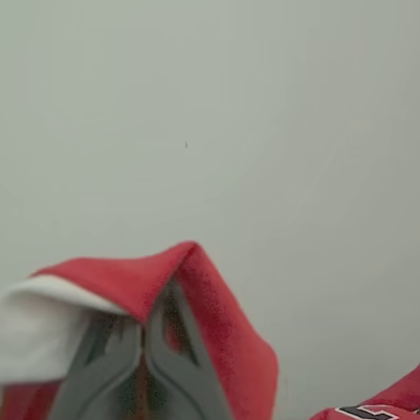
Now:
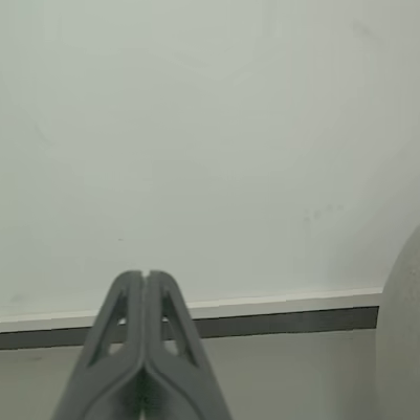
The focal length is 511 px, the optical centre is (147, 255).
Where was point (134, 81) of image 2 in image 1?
out of view
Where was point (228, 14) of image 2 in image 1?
[85, 235]
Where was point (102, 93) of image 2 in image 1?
out of view
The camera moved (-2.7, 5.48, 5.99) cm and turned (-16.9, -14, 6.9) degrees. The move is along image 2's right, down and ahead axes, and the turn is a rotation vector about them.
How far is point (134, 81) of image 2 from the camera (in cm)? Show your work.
Same point in image 1: out of view, so can't triangulate
Depth by eye ≈ 64.6 cm
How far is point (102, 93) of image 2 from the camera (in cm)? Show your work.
Same point in image 1: out of view, so can't triangulate
Depth by eye ≈ 66.1 cm
